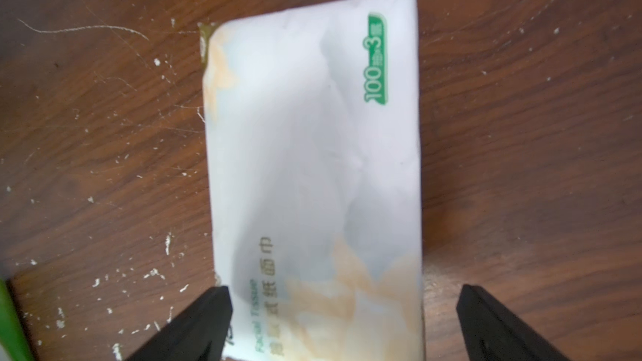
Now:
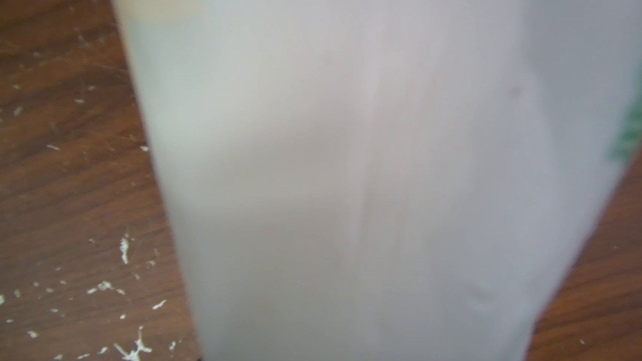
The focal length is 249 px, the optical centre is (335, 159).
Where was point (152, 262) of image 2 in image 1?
[182, 254]
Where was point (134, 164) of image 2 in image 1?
[178, 184]
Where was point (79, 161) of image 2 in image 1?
[150, 184]
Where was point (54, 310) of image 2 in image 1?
[124, 291]
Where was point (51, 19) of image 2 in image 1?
[148, 106]
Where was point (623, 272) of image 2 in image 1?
[544, 262]
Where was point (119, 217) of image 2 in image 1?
[166, 220]
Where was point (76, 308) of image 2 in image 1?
[136, 290]
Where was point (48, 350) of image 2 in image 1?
[116, 325]
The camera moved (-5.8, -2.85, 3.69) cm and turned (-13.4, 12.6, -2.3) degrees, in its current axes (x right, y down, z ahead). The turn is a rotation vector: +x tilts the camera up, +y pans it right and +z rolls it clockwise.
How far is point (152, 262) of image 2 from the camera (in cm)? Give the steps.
Same point in image 1: (182, 254)
Lens distortion: small, but non-square pixels can throw off triangulation
Depth ≈ 12.0 cm
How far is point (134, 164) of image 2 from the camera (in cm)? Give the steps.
Same point in image 1: (178, 184)
Lens distortion: small
Corrected for the turn = (178, 184) rotated by (13.4, -12.6, 2.3) degrees = (86, 116)
Disparity in x = 86 − 134 = -48 px
Pixels from centre = 86 − 335 = -249 px
Depth = (focal length × move right − pixels from centre × move ahead) ÷ disparity = (249 × (-5.8) − (-249) × 3.69) ÷ (-48) = (-1444.2 − (-918.81)) ÷ (-48) = -525.39 ÷ (-48) = 10.9 cm
